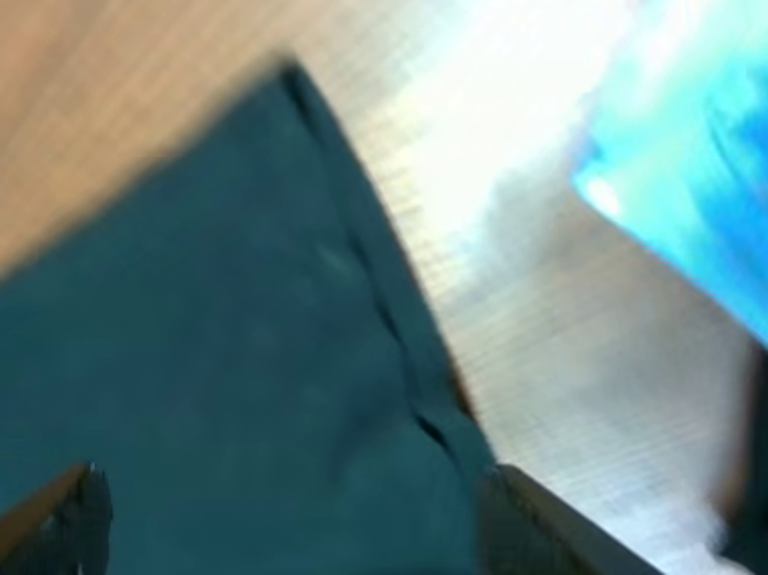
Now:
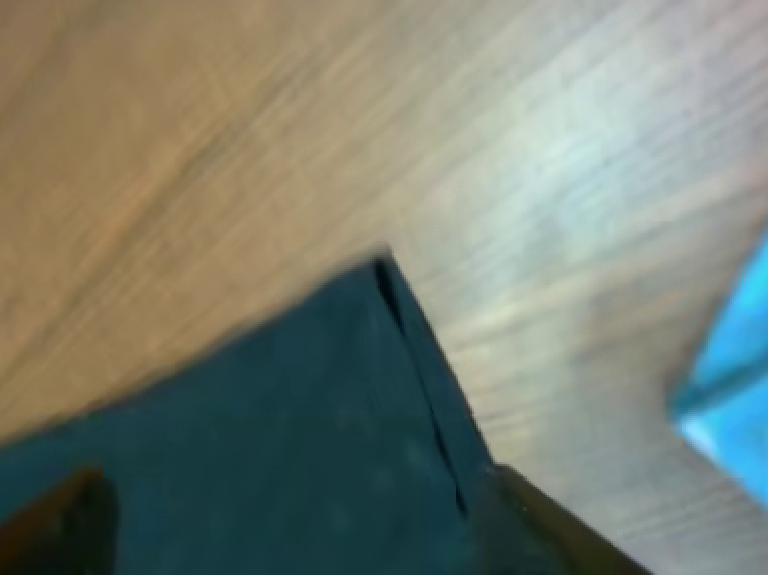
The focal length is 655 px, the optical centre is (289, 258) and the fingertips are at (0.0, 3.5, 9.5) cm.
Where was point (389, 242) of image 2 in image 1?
[296, 47]
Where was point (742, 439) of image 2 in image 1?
[640, 194]
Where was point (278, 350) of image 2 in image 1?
[196, 176]
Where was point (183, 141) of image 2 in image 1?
out of view
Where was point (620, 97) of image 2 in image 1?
out of view
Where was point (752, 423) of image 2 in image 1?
[650, 178]
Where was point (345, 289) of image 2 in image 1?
[259, 105]
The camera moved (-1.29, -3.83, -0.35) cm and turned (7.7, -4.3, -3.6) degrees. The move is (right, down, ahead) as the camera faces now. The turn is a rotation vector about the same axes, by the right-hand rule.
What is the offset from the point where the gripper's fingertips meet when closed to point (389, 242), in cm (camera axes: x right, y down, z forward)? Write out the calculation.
Same point in image 1: (296, 47)
Lens distortion: small
Corrected for the turn = (296, 47) rotated by (-7.7, 4.3, 3.6) degrees = (354, 142)
Parallax in y = 142 - 242 = -100 px
Pixels from centre = 142 - 258 = -116 px
Depth = (focal length * move down - pixels from centre * move ahead) / parallax = (655 * (-3.83) - (-116) * (-0.35)) / (-100) = (-2508.65 - 40.6) / (-100) = -2549.25 / (-100) = 25.5 cm
Right of the camera = (x - centre x) * depth / focal length = (389 - 289) * 25.5 / 655 = 3.9 cm
Down from the camera = (y - centre y) * depth / focal length = (242 - 258) * 25.5 / 655 = -0.6 cm
From the fingertips = (right, down, depth) - fingertips = (3.9, -0.6, 25.5) - (0.0, 3.5, 9.5) = (3.9, -4.1, 16.0) cm
Between the fingers? no
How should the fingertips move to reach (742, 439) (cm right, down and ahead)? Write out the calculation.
Same point in image 1: (640, 194)
Lens distortion: small
Corrected for the turn = (640, 194) rotated by (-7.7, 4.3, 3.6) degrees = (706, 306)
Parallax in y = 306 - 439 = -133 px
Pixels from centre = 306 - 258 = 48 px
Depth = (focal length * move down - pixels from centre * move ahead) / parallax = (655 * (-3.83) - 48 * (-0.35)) / (-133) = (-2508.65 - (-16.8)) / (-133) = -2491.85 / (-133) = 18.7 cm
Right of the camera ~ 13.1 cm
Down from the camera ~ 5.2 cm
From the fingertips = (right, down, depth) - fingertips = (13.1, 5.2, 18.7) - (0.0, 3.5, 9.5) = (13.1, 1.7, 9.2) cm
Between the fingers? no
